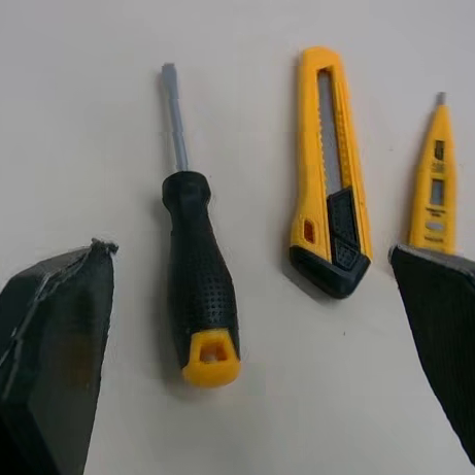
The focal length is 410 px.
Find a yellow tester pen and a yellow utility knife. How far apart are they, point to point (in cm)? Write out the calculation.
Yellow tester pen: at (433, 215), depth ≈ 18.8 cm
Yellow utility knife: at (330, 234), depth ≈ 17.0 cm
Offset across the image ≈ 5.3 cm
Depth offset = 18.8 - 17.0 = 1.8 cm
Total distance = √(offset across the image² + depth offset²) = √(5.3² + 1.8²) = 5.6 cm
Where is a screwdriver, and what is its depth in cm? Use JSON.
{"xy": [202, 294], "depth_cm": 14.2}
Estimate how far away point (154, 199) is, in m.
0.178
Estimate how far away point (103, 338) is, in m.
0.090
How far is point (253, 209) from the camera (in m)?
0.188
